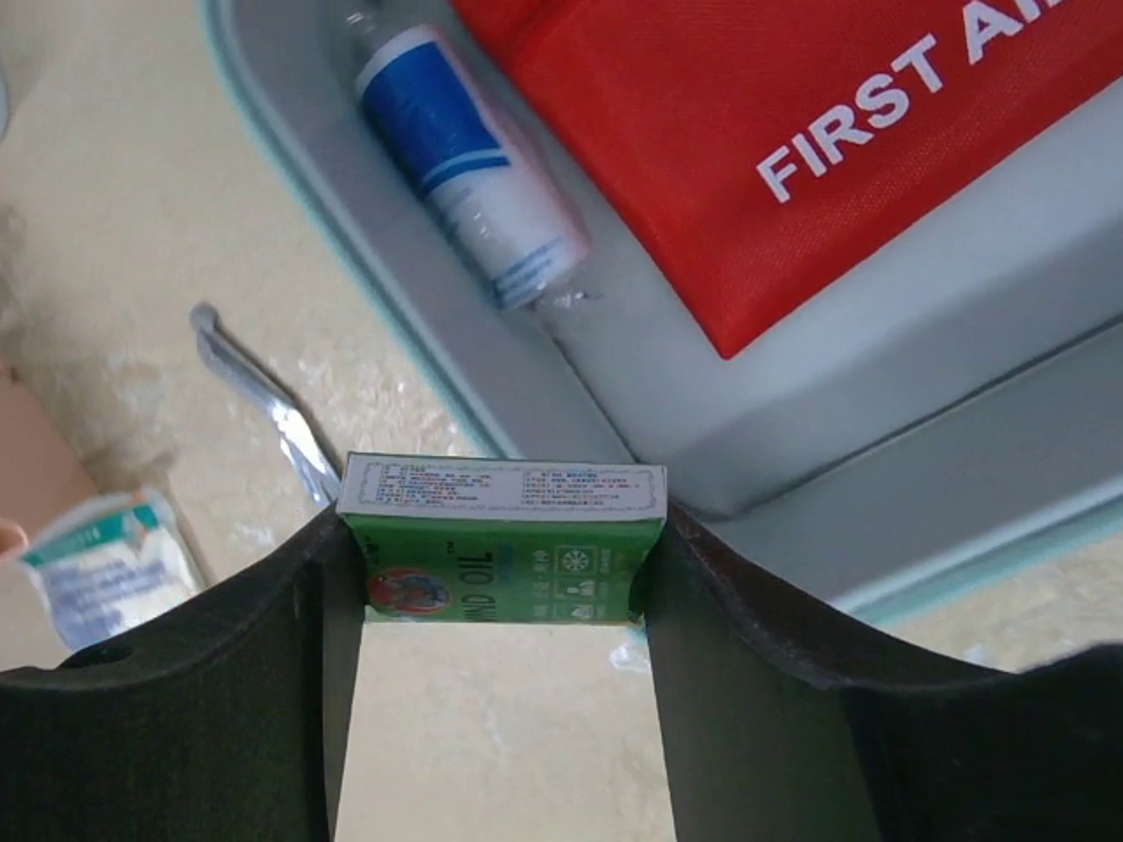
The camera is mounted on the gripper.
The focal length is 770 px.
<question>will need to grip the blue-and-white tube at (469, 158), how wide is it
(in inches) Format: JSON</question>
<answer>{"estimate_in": 1.2}</answer>
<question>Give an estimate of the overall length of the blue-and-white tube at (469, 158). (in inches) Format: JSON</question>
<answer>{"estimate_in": 3.2}</answer>
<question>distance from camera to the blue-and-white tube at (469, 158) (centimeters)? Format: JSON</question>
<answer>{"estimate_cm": 21.4}</answer>
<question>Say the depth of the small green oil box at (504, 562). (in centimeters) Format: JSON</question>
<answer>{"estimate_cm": 12.9}</answer>
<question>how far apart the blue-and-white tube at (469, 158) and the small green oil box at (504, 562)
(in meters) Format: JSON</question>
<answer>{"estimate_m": 0.131}</answer>
